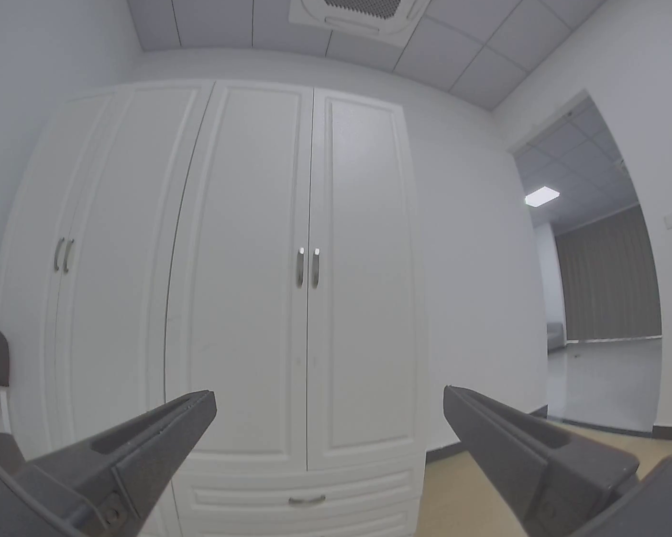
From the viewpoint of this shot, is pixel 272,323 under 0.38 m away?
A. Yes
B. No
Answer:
B
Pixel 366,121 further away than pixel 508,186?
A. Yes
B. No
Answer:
B
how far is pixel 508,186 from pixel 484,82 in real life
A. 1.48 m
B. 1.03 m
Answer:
B
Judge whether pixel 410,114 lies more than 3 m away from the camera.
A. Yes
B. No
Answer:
B
